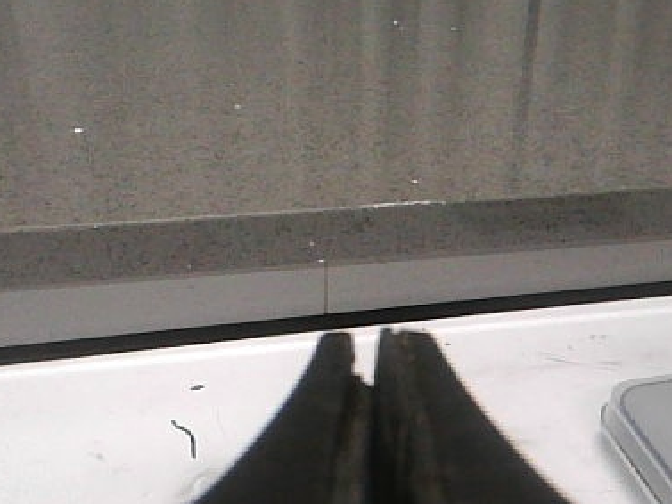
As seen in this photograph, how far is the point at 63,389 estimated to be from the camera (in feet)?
1.815

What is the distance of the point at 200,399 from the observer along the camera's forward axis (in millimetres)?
545

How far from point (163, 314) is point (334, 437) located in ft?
1.661

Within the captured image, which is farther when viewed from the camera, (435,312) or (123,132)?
(123,132)

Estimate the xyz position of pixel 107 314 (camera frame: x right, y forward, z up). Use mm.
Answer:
(-146, 577, -40)

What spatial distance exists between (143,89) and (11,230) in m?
0.255

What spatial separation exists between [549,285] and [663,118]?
193 millimetres

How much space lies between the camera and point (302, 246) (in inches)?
22.38

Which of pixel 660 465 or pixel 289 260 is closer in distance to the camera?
pixel 660 465

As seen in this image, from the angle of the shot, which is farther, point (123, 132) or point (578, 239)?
point (123, 132)

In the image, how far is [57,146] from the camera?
643 mm

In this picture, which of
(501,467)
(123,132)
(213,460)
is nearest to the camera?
(501,467)

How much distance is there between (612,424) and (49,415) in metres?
0.324

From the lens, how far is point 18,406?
540 mm

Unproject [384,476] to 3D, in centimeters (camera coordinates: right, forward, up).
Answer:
(0.6, 10.2, -2.6)

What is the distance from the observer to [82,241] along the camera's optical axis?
0.541 meters

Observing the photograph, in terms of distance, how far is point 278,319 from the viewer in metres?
0.618

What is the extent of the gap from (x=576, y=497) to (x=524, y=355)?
12.6 centimetres

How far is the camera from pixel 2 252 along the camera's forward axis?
0.536 meters

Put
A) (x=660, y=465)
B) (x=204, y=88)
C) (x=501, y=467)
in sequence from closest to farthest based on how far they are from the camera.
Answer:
(x=501, y=467) < (x=660, y=465) < (x=204, y=88)

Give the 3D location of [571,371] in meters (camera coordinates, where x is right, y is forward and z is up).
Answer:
(0.153, 0.568, -0.077)

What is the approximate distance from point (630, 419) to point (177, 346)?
0.300 m

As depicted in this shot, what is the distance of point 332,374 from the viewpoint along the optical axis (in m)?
0.109
